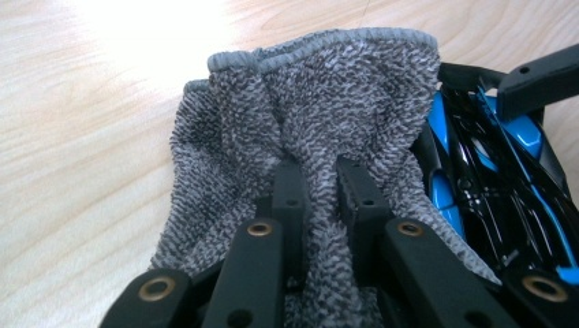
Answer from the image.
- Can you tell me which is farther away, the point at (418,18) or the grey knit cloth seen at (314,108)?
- The point at (418,18).
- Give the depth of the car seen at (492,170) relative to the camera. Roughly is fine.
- 104 mm.
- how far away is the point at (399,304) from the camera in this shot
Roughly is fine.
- 62 mm.
